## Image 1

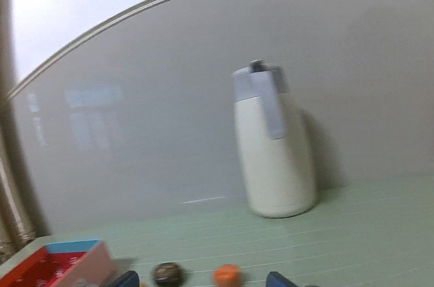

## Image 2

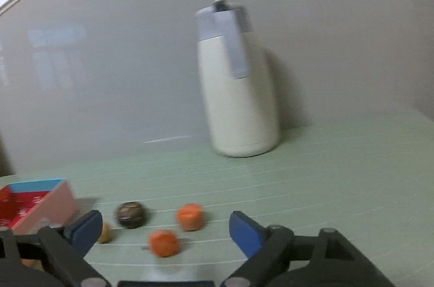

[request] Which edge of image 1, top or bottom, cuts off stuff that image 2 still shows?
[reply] Bottom
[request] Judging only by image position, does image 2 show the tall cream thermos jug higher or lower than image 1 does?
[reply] Higher
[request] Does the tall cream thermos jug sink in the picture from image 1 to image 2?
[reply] No
